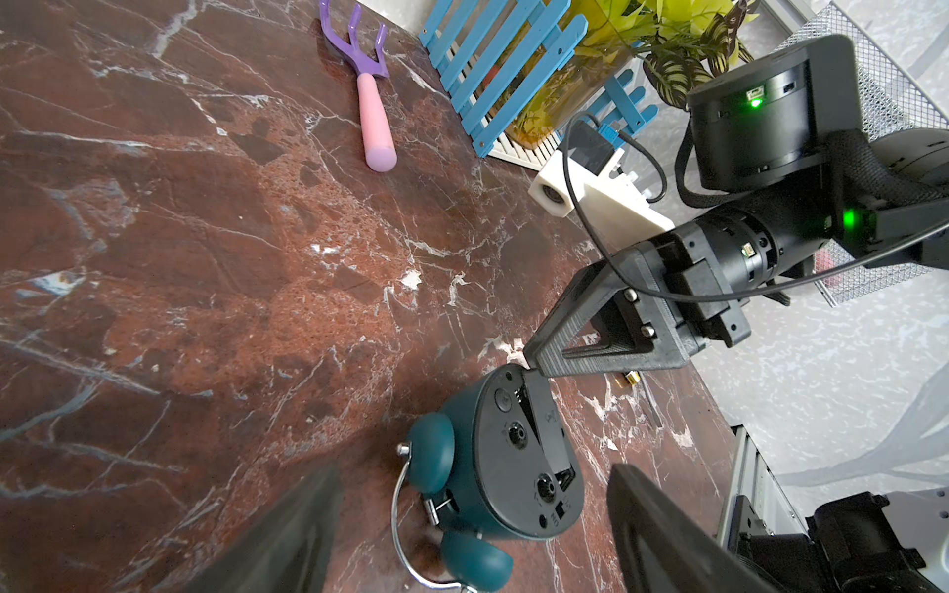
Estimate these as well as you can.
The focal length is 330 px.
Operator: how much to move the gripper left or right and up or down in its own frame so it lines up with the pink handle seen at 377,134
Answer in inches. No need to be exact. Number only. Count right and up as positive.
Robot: -3, 3
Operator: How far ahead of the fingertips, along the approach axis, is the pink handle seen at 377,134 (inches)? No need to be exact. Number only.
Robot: 10
